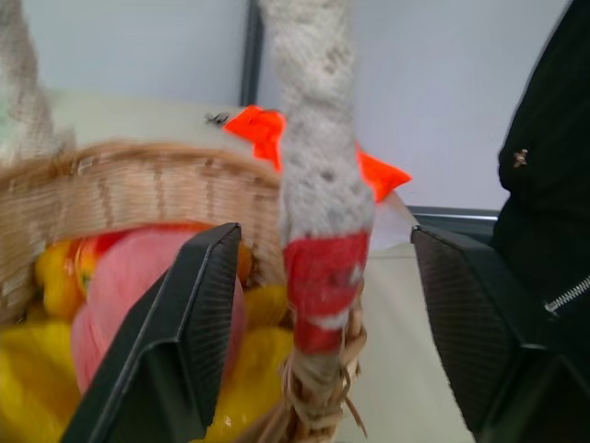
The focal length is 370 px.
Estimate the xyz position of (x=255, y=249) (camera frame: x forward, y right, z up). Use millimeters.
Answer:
(255, -24, -20)

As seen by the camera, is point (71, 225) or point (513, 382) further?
point (71, 225)

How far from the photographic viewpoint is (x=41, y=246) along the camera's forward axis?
0.740 feet

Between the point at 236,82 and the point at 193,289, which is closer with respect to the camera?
the point at 193,289

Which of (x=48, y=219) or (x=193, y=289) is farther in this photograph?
(x=48, y=219)

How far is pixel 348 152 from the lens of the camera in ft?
0.286

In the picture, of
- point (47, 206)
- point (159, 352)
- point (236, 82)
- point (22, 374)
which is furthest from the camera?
point (236, 82)

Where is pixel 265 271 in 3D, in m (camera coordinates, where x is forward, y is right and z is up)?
(0.255, -0.017, -0.035)

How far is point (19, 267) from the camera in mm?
218

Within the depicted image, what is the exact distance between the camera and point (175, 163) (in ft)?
0.800

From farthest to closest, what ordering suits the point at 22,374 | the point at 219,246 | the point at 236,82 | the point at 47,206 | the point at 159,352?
the point at 236,82 > the point at 47,206 > the point at 22,374 > the point at 219,246 > the point at 159,352

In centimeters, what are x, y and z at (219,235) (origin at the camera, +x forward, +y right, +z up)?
(8.7, -1.7, -0.3)

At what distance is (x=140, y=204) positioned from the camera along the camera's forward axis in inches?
9.77

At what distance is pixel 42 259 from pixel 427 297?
22.1cm

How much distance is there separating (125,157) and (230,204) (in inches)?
2.91

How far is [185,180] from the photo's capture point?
0.249m

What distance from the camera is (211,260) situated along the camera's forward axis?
0.252ft

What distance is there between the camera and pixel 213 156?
0.243m

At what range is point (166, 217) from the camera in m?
0.251

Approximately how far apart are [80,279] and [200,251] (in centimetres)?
16.2

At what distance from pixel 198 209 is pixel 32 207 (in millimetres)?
100

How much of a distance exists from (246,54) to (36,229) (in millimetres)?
707
